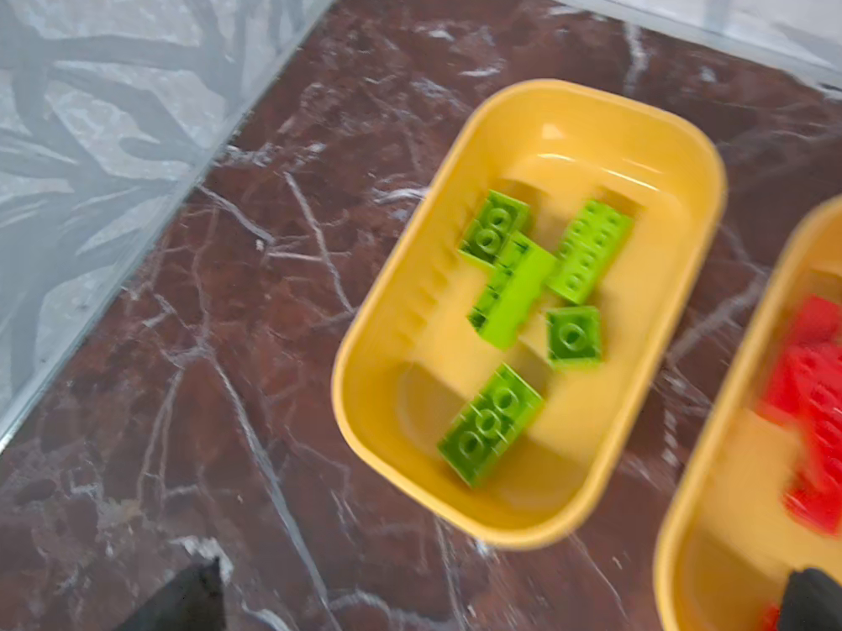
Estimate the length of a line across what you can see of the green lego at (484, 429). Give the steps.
Real span ≈ 6.4 cm
Endpoints: (453, 467), (525, 382)
Span in pixels = √((525 − 453)² + (467 − 382)²) = 111 px
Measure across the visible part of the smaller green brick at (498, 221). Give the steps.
Real span ≈ 4.9 cm
Endpoints: (475, 262), (512, 198)
Span in pixels = √((512 − 475)² + (262 − 198)²) = 74 px
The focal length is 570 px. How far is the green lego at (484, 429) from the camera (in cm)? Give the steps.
Depth = focal length × real span ÷ span in pixels = 570 × 6.4 ÷ 111 = 32.9 cm
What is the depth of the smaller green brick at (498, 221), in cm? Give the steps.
Depth = focal length × real span ÷ span in pixels = 570 × 4.9 ÷ 74 = 37.7 cm
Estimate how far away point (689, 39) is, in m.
0.43
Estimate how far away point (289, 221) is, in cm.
46.3
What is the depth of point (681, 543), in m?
0.27
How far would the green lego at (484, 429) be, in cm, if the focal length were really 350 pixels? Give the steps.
Depth = focal length × real span ÷ span in pixels = 350 × 6.4 ÷ 111 = 20.2 cm
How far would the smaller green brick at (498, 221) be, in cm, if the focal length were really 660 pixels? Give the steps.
Depth = focal length × real span ÷ span in pixels = 660 × 4.9 ÷ 74 = 43.7 cm
